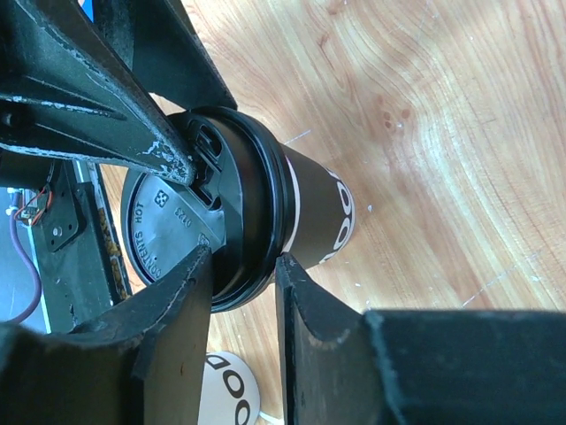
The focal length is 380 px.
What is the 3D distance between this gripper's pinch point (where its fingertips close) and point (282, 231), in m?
0.018

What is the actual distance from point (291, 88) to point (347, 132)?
0.179ft

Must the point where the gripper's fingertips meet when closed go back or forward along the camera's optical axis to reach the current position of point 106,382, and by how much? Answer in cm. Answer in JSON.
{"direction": "back", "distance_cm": 9.7}

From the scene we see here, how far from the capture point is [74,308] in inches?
15.45

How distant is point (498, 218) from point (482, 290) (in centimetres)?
3.8

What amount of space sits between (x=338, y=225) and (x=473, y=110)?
0.095 m

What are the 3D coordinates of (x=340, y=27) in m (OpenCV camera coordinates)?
(0.038, -0.121, 0.249)

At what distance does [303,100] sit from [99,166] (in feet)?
0.801

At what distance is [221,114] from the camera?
153 mm

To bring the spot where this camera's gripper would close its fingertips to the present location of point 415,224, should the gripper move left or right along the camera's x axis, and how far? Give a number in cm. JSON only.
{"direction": "right", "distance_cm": 9.0}

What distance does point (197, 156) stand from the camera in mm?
147

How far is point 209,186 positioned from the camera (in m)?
0.146

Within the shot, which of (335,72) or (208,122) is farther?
(335,72)

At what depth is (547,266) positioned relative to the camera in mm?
189

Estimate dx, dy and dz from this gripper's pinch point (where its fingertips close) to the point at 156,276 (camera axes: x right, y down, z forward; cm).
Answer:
(-4.0, 1.1, 1.5)

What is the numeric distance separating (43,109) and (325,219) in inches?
5.14

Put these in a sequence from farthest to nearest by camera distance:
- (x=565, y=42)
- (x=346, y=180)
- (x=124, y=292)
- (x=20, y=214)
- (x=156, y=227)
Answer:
(x=20, y=214), (x=124, y=292), (x=346, y=180), (x=565, y=42), (x=156, y=227)

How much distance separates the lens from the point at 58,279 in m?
0.409

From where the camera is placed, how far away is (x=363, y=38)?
0.241 meters

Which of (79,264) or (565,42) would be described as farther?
(79,264)

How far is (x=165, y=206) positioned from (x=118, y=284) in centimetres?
25.6

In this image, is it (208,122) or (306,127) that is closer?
(208,122)

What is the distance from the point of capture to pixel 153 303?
0.088 m

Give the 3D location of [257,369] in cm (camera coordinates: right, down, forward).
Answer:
(-1.9, 11.3, 27.3)

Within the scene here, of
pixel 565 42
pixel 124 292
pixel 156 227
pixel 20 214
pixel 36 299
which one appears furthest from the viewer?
pixel 20 214

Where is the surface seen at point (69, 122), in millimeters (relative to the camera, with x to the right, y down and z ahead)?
(-84, -35, 144)

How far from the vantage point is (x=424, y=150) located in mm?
220
